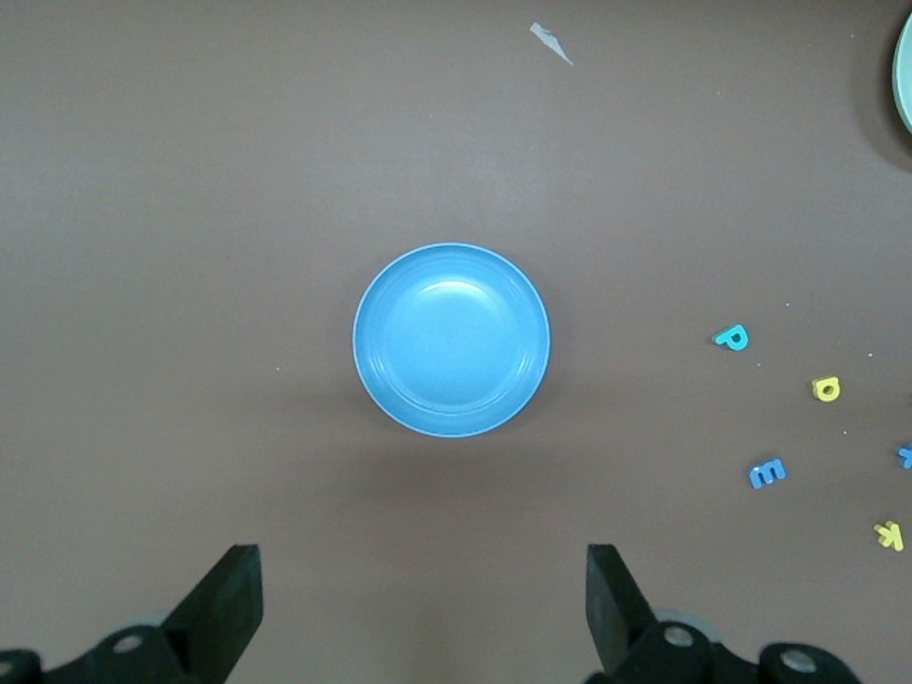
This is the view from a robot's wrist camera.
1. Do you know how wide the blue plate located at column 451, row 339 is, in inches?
about 7.8 inches
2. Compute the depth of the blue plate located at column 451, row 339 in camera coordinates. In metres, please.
about 0.573 metres
